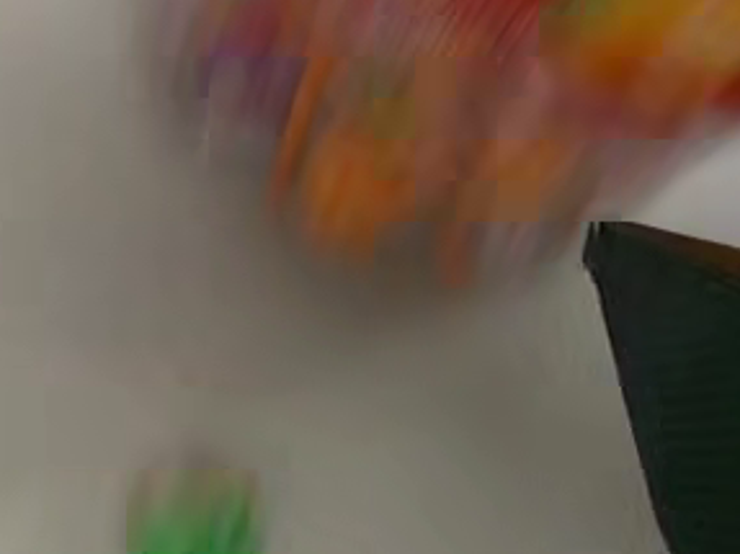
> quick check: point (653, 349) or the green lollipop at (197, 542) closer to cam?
point (653, 349)
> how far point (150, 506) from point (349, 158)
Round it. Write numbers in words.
three inches
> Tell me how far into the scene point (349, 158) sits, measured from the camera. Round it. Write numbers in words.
eight inches
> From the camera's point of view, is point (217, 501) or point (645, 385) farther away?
point (217, 501)
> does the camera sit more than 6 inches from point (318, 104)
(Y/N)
Y
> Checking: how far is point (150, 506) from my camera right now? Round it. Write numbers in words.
eight inches
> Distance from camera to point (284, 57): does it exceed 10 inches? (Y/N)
N
